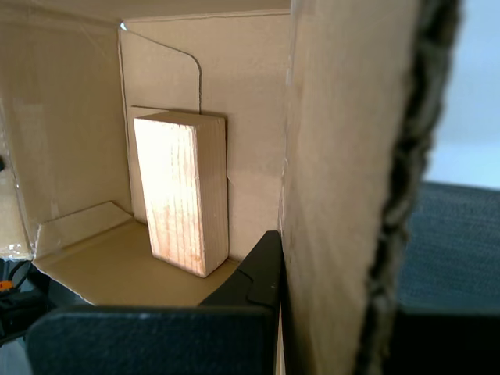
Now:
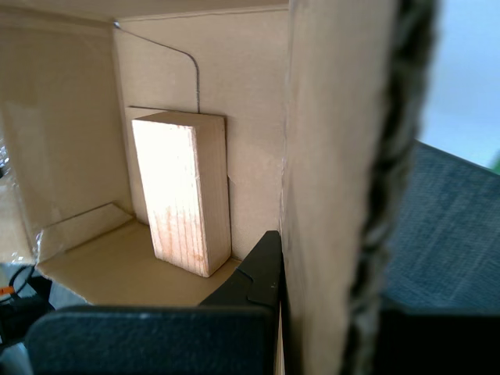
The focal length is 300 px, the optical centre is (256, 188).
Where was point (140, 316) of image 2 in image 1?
on the gripper
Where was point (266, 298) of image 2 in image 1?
on the gripper
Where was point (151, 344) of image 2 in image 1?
on the gripper
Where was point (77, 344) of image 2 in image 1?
on the gripper
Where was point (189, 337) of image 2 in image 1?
on the gripper
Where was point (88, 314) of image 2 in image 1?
on the gripper
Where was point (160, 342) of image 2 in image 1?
on the gripper
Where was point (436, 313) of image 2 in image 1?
on the gripper
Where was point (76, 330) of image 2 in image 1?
on the gripper
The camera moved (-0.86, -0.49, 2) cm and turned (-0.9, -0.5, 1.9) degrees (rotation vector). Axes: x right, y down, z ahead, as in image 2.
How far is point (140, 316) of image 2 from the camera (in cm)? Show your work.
Match in image 1: it moves with the camera, so can't triangulate
Depth ≈ 3.2 cm
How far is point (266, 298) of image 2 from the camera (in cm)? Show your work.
Match in image 1: it moves with the camera, so can't triangulate
Depth ≈ 5.9 cm
